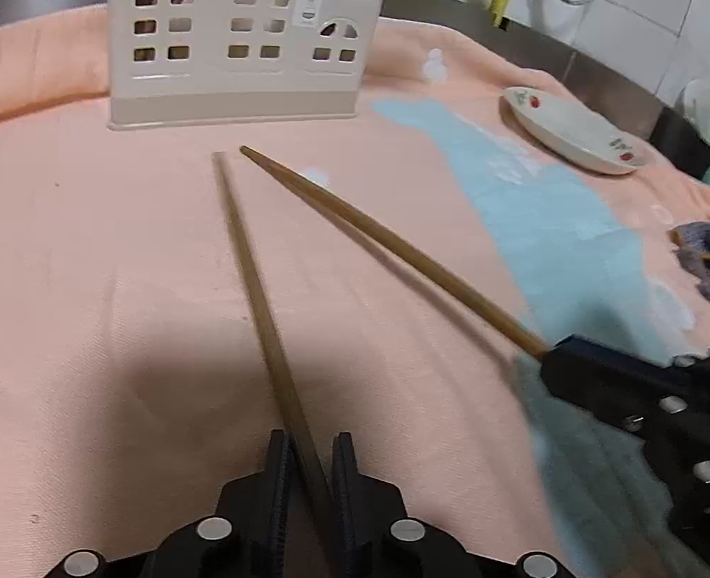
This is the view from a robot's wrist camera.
the spot at (19, 375) depth from viewpoint:
112 mm
camera proximity the spot at (639, 311) vs the spot at (373, 572):
the spot at (373, 572)
the spot at (545, 349) vs the spot at (360, 17) closest:
the spot at (545, 349)
the spot at (19, 375) ↔ the spot at (255, 169) distance:
168 mm
depth of the spot at (417, 8):
396 mm
camera-to-spot at (255, 169) distance:
238 mm
measured distance the spot at (545, 349) to the spot at (360, 17):
259 mm
